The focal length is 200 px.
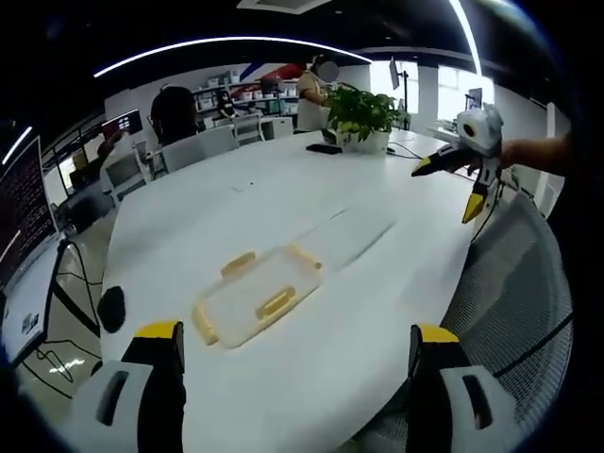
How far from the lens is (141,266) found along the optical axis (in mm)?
325

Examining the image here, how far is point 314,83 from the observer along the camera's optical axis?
126.6 centimetres

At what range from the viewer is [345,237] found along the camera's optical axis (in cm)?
36.3

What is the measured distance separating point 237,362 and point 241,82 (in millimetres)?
6689

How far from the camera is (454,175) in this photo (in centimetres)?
63.2

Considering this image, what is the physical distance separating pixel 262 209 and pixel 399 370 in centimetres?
41.9

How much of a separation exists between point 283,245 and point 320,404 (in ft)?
0.860

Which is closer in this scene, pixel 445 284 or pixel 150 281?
pixel 445 284

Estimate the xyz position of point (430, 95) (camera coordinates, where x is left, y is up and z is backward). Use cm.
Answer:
(-342.0, 357.8, -338.1)

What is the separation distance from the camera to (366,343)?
0.669ft

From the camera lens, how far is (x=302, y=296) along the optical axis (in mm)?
266

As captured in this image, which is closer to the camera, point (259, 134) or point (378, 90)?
point (259, 134)

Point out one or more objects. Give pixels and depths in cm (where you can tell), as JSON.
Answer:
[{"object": "white desk", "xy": [283, 189], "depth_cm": 54.2}, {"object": "clear container", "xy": [257, 294]}]

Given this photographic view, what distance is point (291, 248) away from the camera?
34.7 cm

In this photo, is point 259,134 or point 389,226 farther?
point 259,134

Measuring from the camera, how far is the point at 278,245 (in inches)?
14.00

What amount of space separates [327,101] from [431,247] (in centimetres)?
79.3

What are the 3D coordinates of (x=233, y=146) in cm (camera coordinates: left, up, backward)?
(40.5, 53.5, -110.3)
